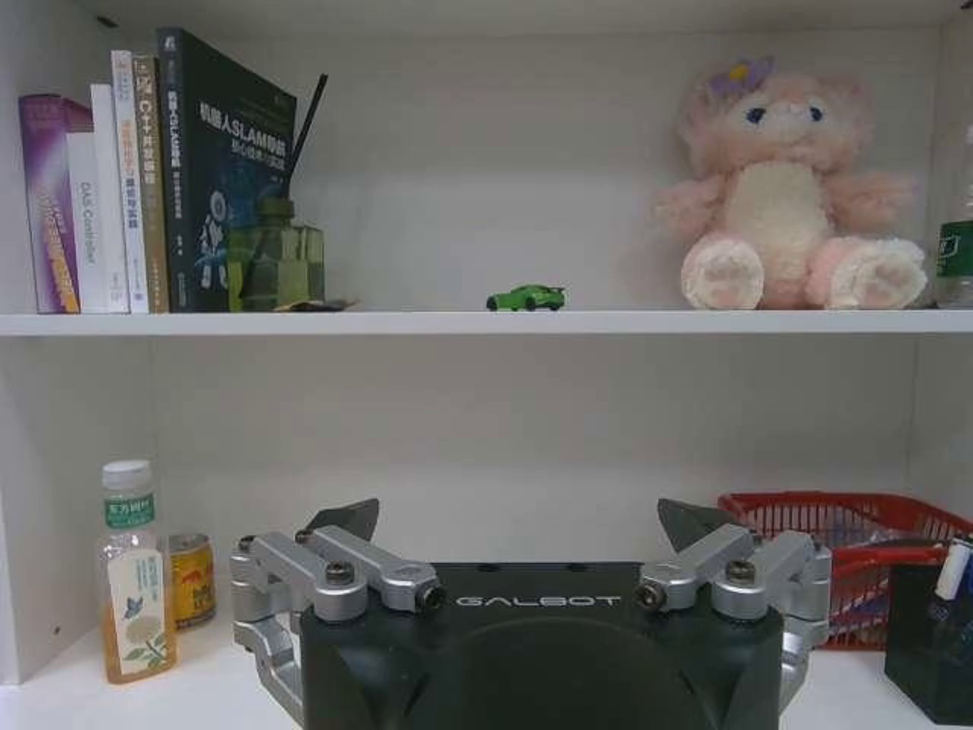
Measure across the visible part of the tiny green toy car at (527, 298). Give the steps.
True size ≈ 7.6 cm
Edges: (488, 298), (564, 298)
Size in the image = 564 − 488 = 76 px
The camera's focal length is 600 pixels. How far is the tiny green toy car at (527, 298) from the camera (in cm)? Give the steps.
Distance = focal length × true size / size in the image = 600 × 7.6 / 76 = 60.0 cm
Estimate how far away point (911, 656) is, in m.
0.525
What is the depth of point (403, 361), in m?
0.750
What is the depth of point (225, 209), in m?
0.609
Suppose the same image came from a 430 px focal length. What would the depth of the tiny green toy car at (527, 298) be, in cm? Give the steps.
Distance = focal length × true size / size in the image = 430 × 7.6 / 76 = 43.0 cm
